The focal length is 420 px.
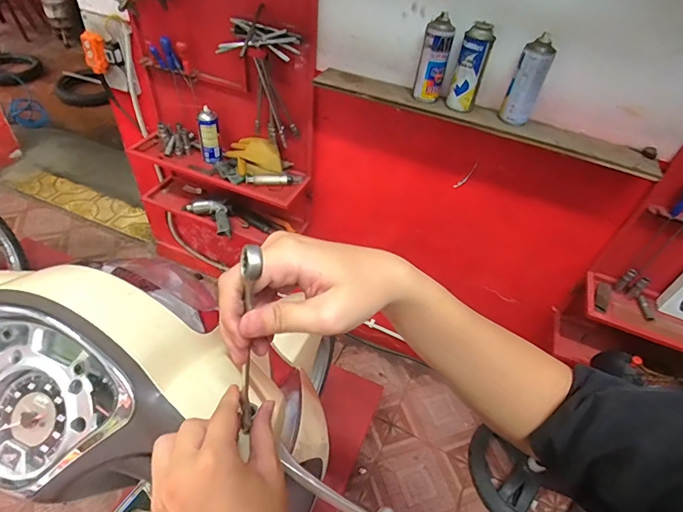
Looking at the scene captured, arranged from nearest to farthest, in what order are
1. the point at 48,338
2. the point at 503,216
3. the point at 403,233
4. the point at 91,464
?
the point at 91,464 < the point at 48,338 < the point at 503,216 < the point at 403,233

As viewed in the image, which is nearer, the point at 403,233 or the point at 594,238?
the point at 594,238

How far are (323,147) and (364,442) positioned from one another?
102.2cm

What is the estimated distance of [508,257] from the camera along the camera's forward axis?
1.269 m

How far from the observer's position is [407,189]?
1.272 metres

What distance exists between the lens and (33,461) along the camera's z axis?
0.370m

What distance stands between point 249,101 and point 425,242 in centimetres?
70.0

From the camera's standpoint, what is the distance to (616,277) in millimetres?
1123

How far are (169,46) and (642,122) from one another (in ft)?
4.006

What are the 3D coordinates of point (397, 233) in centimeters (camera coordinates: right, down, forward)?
(18.8, -7.5, 140.7)

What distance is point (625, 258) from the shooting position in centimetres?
107.4

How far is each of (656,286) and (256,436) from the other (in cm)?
117.5

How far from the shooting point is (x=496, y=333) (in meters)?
0.372

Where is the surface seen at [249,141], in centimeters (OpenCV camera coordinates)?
(-28.7, -35.8, 130.3)

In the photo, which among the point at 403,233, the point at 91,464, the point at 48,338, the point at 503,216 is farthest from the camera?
the point at 403,233

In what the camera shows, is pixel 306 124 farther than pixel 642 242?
Yes

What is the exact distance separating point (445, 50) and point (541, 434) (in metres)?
0.829

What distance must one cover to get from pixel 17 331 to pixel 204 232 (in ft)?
4.731

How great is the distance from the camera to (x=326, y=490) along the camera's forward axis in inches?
15.17

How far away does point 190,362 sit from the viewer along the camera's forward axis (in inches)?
14.92

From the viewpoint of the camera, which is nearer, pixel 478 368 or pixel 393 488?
pixel 478 368

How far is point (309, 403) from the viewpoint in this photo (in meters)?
0.627

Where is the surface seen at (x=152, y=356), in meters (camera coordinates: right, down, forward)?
(-0.164, 0.087, 0.363)
